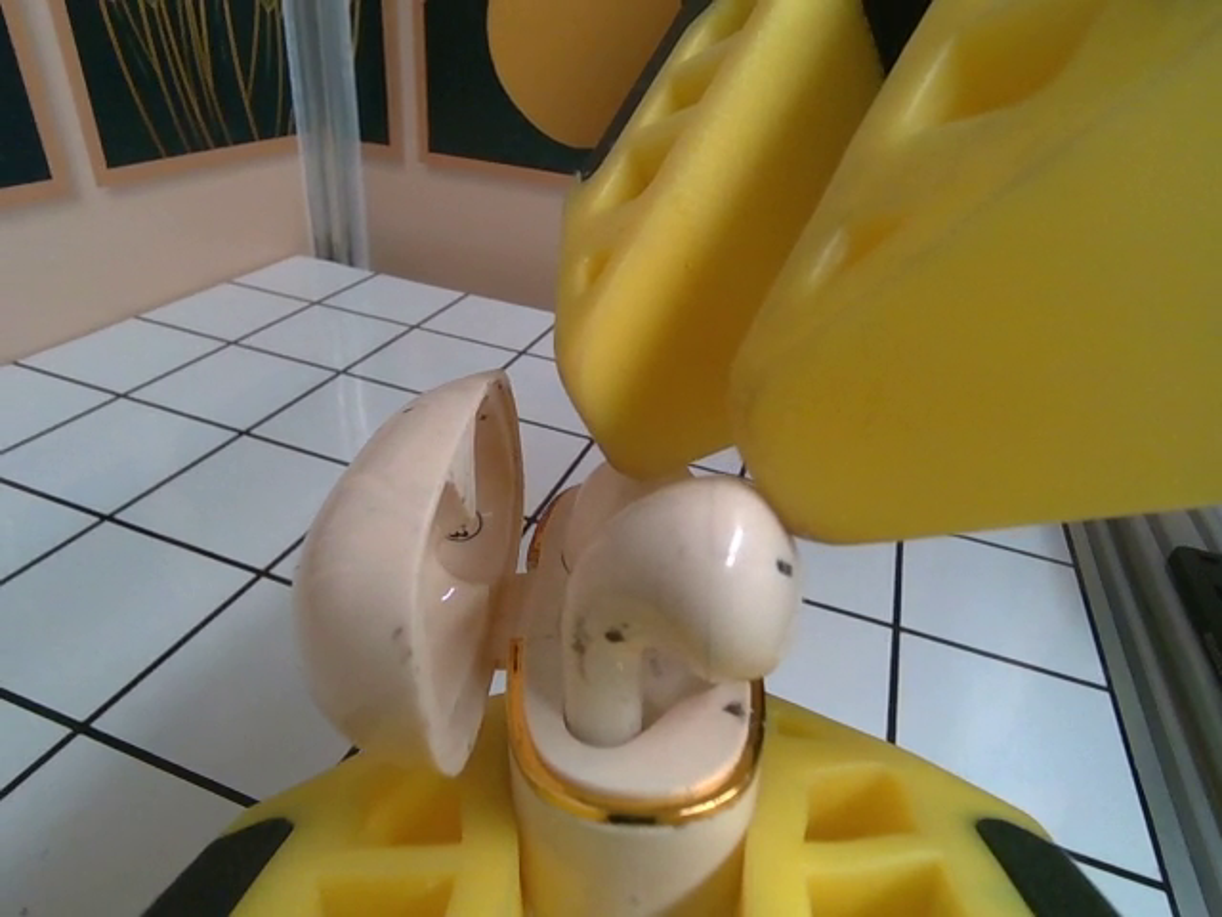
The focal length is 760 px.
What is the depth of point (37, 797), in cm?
26.4
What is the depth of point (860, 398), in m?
0.049
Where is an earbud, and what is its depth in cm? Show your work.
Location: (690, 577)
Edges: (562, 653), (794, 543)
Size in the image = √((794 - 562)² + (653 - 543)²) = 257 px
True size ≈ 2.0 cm
Distance = focal length · true size / size in the image = 760 · 2.0 / 257 = 5.9 cm
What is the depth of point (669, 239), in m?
0.071
